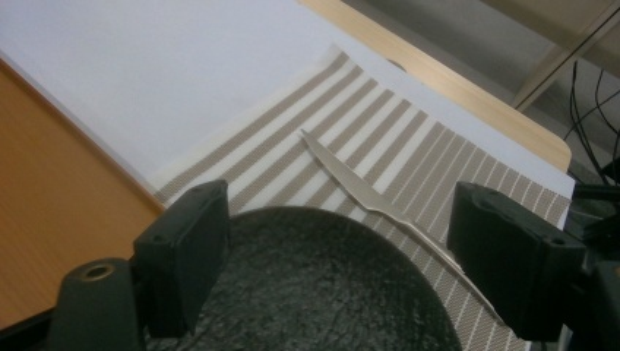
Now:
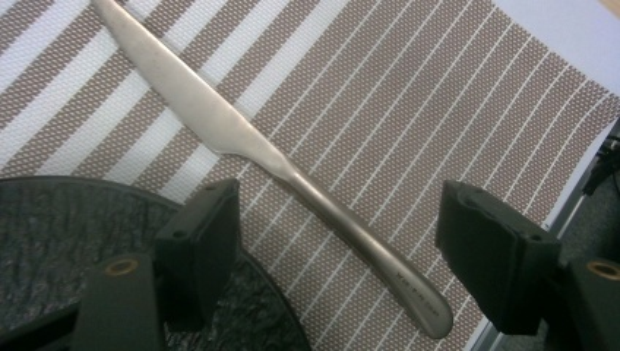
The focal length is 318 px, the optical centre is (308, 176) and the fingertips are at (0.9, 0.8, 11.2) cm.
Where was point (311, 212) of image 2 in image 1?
[419, 245]
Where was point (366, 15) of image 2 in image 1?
[427, 153]
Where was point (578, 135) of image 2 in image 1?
[550, 215]
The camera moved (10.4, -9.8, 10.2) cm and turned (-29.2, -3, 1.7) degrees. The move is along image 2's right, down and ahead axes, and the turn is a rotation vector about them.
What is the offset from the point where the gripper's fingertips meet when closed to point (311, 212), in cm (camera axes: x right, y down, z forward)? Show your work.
In image 1: (419, 245)
Lens distortion: small
Without the rotation = (419, 245) rotated by (29.2, 3, -1.7) degrees = (441, 75)
Disparity in y = 75 - 212 = -137 px
Pixels from centre = 75 - 176 = -101 px
Depth = (focal length * move down - pixels from centre * move ahead) / disparity = (318 * (-9.8) - (-101) * 10.2) / (-137) = (-3116.4 - (-1030.2)) / (-137) = -2086.2 / (-137) = 15.2 cm
Right of the camera = (x - centre x) * depth / focal length = (311 - 308) * 15.2 / 318 = 0.1 cm
Down from the camera = (y - centre y) * depth / focal length = (212 - 176) * 15.2 / 318 = 1.7 cm
From the fingertips = (right, down, depth) - fingertips = (0.1, 1.7, 15.2) - (0.9, 0.8, 11.2) = (-0.8, 0.9, 4.0) cm
Would the fingertips close on that exact spot? no
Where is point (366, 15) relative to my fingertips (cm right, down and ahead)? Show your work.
In image 1: (427, 153)
Lens distortion: small
Without the rotation = (427, 153) rotated by (29.2, 3, -1.7) degrees = (469, -41)
Disparity in x = 469 - 366 = 103 px
Pixels from centre = 469 - 308 = 161 px
Depth = (focal length * move right - pixels from centre * move ahead) / disparity = (318 * 10.4 - 161 * 10.2) / 103 = (3307.2 - 1642.2) / 103 = 1665 / 103 = 16.2 cm
Right of the camera = (x - centre x) * depth / focal length = (366 - 308) * 16.2 / 318 = 3.0 cm
Down from the camera = (y - centre y) * depth / focal length = (15 - 176) * 16.2 / 318 = -8.2 cm
From the fingertips = (right, down, depth) - fingertips = (3.0, -8.2, 16.2) - (0.9, 0.8, 11.2) = (2.1, -9.0, 5.0) cm
Would the fingertips close on that exact spot? no
